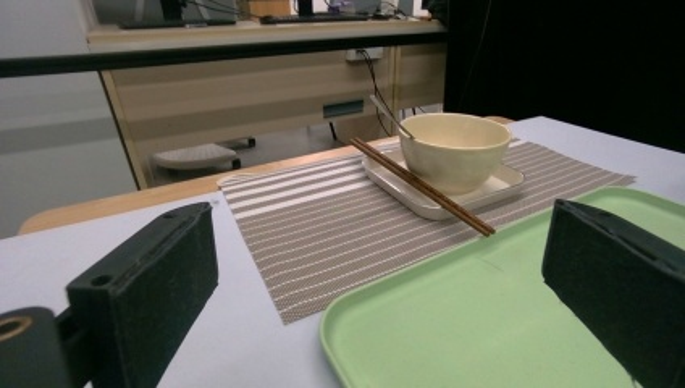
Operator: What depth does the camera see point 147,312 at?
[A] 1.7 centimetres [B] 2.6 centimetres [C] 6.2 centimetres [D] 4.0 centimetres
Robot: [C] 6.2 centimetres
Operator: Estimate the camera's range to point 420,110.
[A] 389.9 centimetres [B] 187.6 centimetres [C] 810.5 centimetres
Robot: [B] 187.6 centimetres
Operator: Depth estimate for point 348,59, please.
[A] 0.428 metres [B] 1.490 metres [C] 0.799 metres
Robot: [B] 1.490 metres
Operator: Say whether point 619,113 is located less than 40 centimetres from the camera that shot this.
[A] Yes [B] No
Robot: [B] No
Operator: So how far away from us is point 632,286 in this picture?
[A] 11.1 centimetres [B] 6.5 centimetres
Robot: [B] 6.5 centimetres
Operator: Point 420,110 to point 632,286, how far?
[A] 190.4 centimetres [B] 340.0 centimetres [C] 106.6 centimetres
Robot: [A] 190.4 centimetres
